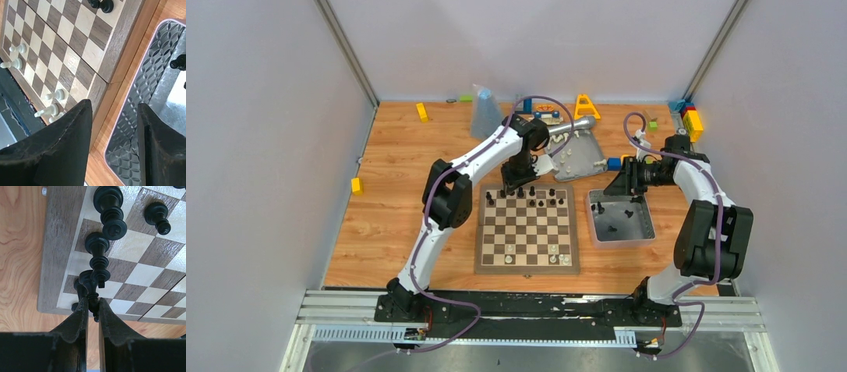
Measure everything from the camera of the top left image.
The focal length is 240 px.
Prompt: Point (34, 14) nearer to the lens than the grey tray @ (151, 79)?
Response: No.

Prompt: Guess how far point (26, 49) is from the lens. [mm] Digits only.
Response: 414

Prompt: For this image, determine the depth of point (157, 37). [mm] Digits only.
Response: 199

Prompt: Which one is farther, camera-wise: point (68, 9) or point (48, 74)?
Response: point (48, 74)

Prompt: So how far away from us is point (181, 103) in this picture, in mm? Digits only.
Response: 234

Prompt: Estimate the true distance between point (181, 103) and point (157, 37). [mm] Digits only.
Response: 75

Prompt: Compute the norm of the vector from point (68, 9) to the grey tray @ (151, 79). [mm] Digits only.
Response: 150

